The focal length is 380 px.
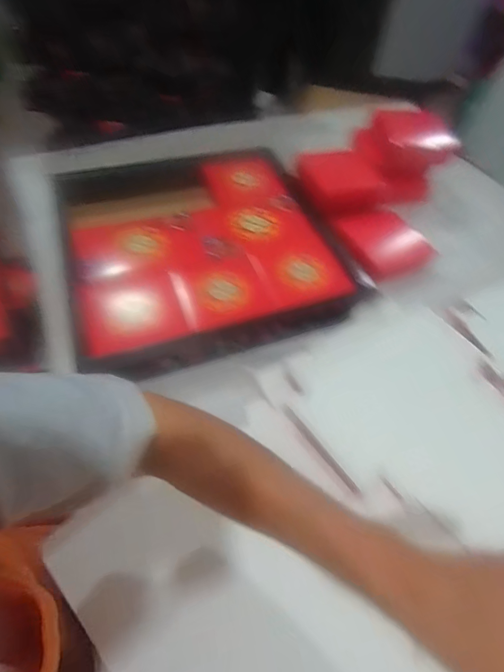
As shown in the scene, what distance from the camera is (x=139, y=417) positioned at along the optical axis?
0.892ft

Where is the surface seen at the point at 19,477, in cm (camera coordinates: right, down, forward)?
(-13.4, 8.1, 21.7)

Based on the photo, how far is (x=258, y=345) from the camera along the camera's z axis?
1.767ft

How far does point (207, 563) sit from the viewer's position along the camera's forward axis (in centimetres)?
37.9

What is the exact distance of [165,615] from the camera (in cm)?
35.5

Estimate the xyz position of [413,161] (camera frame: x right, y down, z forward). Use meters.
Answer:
(0.312, -0.338, 0.735)

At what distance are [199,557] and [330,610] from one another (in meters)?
0.13

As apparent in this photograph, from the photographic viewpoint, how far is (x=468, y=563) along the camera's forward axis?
195 mm

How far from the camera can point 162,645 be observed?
1.123 ft

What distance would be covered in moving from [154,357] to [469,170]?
0.71 meters

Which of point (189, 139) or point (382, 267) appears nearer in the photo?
point (382, 267)

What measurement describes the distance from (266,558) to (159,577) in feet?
0.35

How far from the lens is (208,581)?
37.2 centimetres

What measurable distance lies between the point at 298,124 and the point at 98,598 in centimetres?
115.1

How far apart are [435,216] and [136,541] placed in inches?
31.56

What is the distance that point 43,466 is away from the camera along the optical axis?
22.1 centimetres

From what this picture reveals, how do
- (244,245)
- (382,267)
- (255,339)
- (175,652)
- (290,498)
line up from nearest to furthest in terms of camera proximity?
(290,498), (175,652), (255,339), (244,245), (382,267)

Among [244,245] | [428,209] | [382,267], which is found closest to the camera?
[244,245]

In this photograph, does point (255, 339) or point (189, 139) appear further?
point (189, 139)

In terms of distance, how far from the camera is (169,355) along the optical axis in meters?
0.50

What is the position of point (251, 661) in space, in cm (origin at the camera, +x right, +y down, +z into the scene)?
(-0.1, 29.3, 34.1)

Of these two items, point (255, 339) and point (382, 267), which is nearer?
point (255, 339)

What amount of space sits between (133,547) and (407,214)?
0.74 meters
